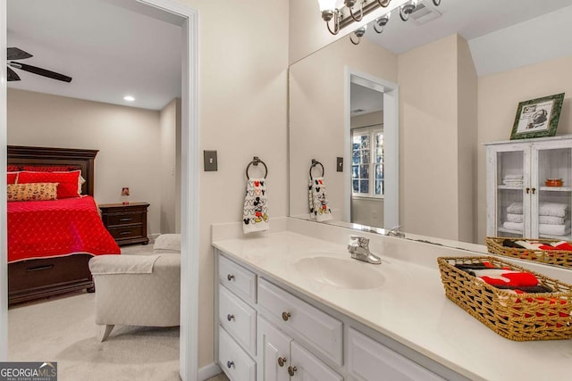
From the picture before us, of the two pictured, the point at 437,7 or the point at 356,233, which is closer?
the point at 437,7

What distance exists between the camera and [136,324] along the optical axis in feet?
6.67

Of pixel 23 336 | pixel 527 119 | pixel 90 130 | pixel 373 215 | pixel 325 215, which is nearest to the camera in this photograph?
pixel 527 119

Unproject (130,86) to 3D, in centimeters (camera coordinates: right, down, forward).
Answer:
(-230, -154, 411)

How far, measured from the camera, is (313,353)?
98 cm

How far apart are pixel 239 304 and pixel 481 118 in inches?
53.9

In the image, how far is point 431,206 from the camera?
1.28 m

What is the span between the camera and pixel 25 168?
13.8ft

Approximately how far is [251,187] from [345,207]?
0.61 meters

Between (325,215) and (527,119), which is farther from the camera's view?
(325,215)

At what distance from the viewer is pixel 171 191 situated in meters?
5.04

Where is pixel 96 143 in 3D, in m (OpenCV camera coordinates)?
(-3.31, -0.83, 4.85)

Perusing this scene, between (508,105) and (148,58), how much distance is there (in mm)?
3446

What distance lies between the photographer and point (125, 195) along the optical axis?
16.7ft

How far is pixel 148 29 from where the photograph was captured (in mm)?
2592

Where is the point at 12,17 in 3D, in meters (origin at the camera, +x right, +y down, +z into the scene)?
(-2.32, -1.47, 2.34)

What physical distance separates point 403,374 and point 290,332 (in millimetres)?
481

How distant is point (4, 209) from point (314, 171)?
1603mm

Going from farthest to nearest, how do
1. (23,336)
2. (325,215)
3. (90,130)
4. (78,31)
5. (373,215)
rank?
(90,130), (78,31), (23,336), (325,215), (373,215)

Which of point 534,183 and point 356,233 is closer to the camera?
point 534,183

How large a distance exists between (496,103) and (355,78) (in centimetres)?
78

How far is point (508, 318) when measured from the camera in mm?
640

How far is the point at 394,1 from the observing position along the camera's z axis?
4.51 feet
